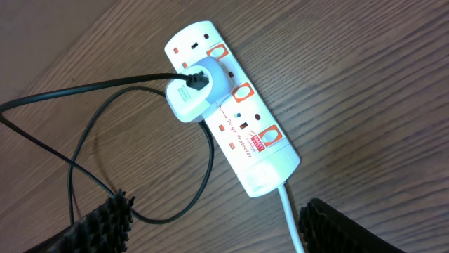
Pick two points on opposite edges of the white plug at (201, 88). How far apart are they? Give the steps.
Real size ≈ 6.7 cm
Edge pixels: (173, 110), (224, 72)
Size in the image = √((224 - 173)² + (110 - 72)²) = 64 px
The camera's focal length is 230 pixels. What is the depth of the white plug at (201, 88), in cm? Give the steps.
Depth = focal length · real size / size in the image = 230 · 6.7 / 64 = 24.1 cm
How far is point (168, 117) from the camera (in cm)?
30.8
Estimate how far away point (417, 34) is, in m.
0.218
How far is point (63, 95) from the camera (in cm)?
14.9
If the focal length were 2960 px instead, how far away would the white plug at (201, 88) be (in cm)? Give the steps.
Depth = focal length · real size / size in the image = 2960 · 6.7 / 64 = 309.9 cm
